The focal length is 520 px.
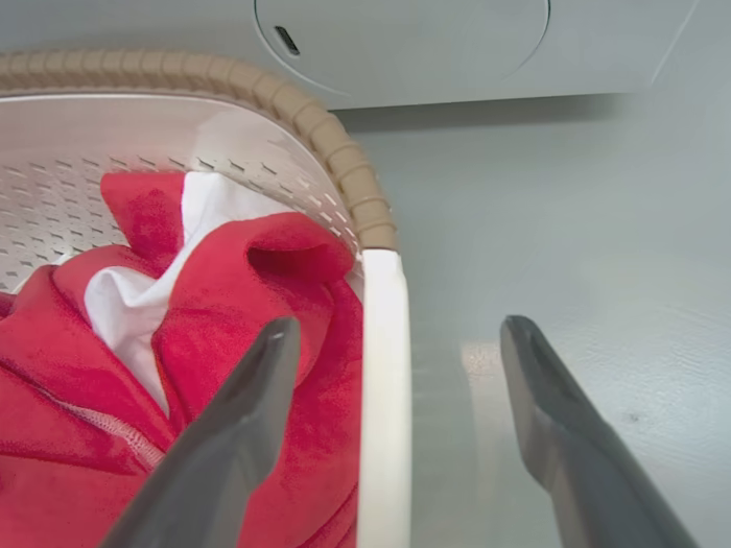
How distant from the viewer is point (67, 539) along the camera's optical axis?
161mm

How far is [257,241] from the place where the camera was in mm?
172

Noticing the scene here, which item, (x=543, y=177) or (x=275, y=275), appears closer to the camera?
(x=275, y=275)

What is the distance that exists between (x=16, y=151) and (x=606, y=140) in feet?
0.878

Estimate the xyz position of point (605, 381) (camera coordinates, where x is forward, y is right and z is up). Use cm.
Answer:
(23.3, 11.4, -5.1)

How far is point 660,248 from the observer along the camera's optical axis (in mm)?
240

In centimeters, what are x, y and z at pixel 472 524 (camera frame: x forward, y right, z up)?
(23.0, 5.0, -11.8)

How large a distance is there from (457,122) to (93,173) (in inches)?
6.99

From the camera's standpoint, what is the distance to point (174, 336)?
18.5 cm

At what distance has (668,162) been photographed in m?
0.249

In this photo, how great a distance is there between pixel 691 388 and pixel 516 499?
96 millimetres

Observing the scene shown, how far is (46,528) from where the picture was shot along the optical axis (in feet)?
0.534

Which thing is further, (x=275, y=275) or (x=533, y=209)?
(x=533, y=209)

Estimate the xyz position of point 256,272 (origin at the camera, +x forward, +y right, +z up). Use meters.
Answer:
(0.175, -0.036, 0.000)

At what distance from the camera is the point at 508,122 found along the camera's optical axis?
10.98 inches

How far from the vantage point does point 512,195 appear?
0.268m

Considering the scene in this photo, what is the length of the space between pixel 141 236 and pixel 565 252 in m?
0.193

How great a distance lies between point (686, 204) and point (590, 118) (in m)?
0.066

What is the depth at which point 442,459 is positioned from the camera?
241 millimetres

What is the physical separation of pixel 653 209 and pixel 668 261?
1.08 inches

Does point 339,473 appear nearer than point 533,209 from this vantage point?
Yes
